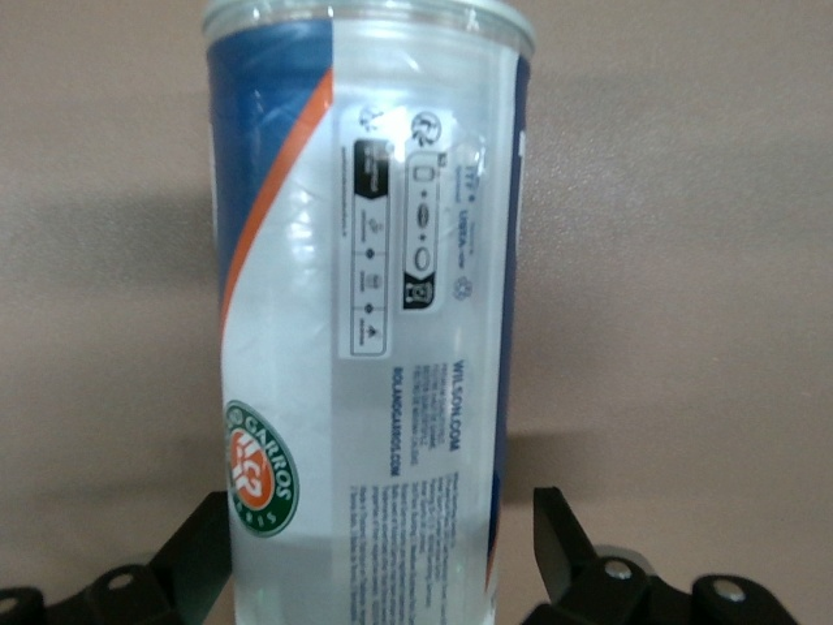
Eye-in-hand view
The gap between the jaw tips and the can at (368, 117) is about 12.0 cm.
